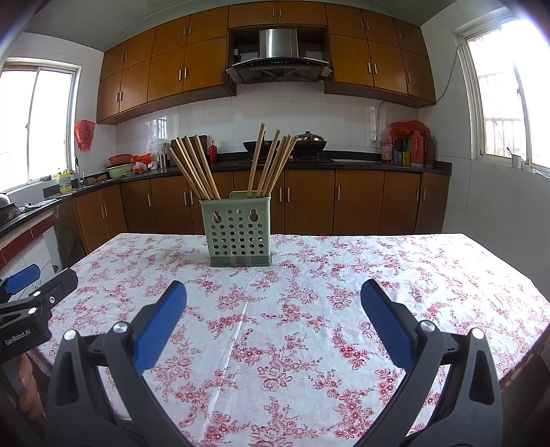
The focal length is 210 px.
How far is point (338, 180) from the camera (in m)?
1.47
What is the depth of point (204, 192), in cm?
36.2
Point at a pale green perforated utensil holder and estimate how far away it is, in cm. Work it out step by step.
Pixel: (237, 230)
Endpoints: (235, 191), (236, 266)
Size in pixels = √((236 - 235)² + (266 - 191)²) = 75 px
Actual size ≈ 15.1 cm
Depth = focal length × actual size / size in pixels = 210 × 15.1 / 75 = 42.3 cm
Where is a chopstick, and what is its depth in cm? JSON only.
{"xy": [260, 186], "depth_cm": 35.3}
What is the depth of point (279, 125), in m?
1.86
